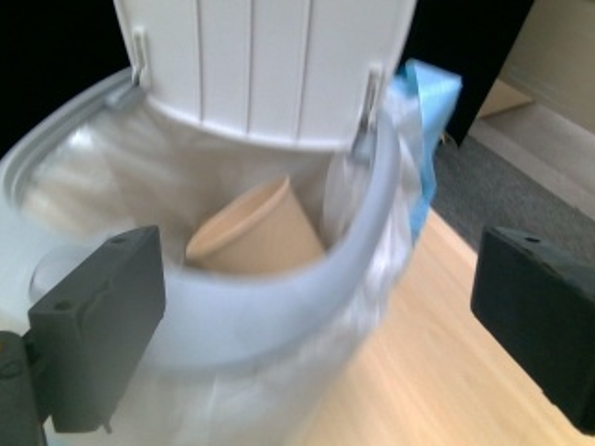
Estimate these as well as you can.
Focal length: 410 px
- How far do you reckon the surface at 175,114 is from the surface at 398,123?
- 14.1 cm
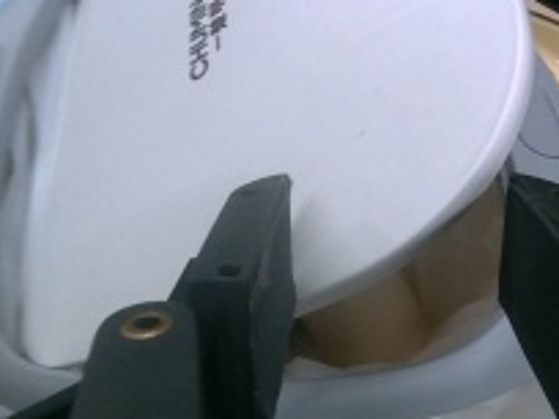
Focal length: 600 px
- How far do you reckon the surface at 467,179 is from the surface at 226,365?
- 4.9 cm
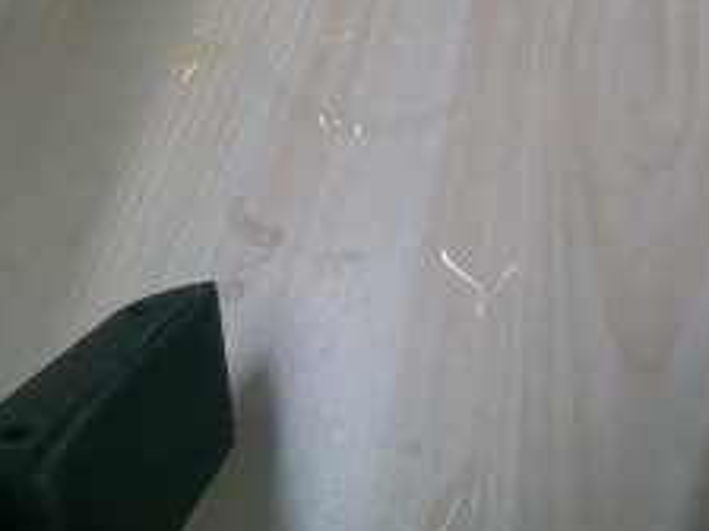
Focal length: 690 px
- How far do you reckon the surface at 327,399 is from the surface at 178,61?
- 7.6 cm
